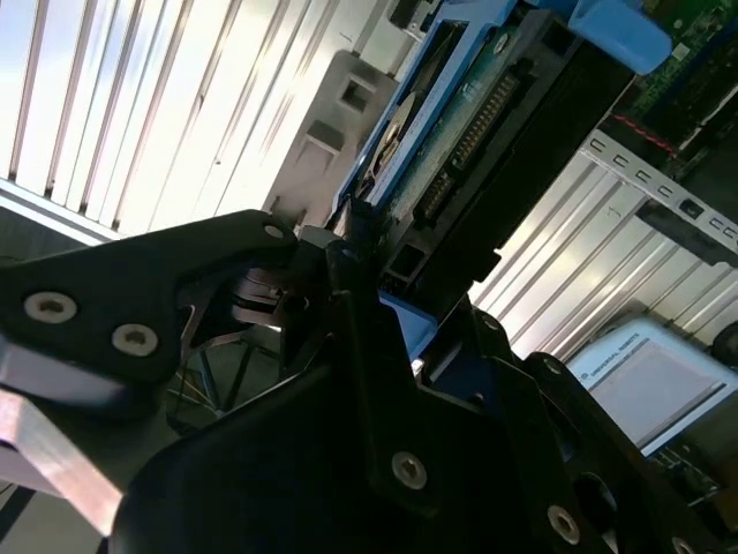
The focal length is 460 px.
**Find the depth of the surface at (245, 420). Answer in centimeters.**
The surface at (245, 420) sits about 7.0 centimeters away.

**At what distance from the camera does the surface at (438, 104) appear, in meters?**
Close to 0.138 meters.

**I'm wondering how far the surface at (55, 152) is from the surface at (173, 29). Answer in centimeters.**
About 20.0 centimeters apart.

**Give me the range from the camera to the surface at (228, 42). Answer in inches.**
About 17.5 inches.

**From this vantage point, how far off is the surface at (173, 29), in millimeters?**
It's roughly 439 millimeters from the lens.

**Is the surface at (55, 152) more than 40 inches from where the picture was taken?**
No.

